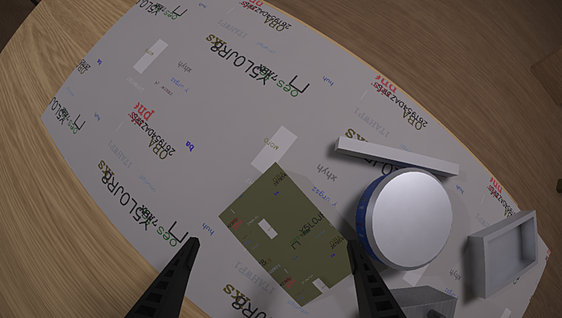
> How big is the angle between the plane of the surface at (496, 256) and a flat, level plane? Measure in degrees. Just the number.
0
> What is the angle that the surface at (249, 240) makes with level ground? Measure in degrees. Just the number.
18
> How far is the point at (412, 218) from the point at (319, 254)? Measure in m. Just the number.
0.08
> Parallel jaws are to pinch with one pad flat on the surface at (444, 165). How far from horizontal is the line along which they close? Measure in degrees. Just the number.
90
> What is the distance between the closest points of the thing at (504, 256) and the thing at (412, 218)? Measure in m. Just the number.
0.05
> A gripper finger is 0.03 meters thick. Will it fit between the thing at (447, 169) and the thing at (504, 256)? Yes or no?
yes
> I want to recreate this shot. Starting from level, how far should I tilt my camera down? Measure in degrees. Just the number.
79
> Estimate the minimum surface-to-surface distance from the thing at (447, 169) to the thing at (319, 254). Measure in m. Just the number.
0.05
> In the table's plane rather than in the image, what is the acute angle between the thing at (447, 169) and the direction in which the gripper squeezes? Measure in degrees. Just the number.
11
